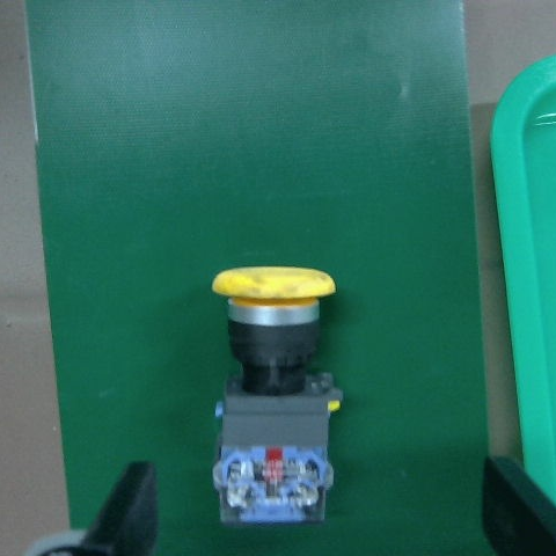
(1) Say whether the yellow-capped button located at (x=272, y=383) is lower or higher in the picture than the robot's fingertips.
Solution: higher
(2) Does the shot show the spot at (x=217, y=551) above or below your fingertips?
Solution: below
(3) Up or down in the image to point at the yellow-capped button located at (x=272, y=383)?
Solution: up
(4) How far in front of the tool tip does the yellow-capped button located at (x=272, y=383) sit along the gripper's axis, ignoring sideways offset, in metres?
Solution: 0.008
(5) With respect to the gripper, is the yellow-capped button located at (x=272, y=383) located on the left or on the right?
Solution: left
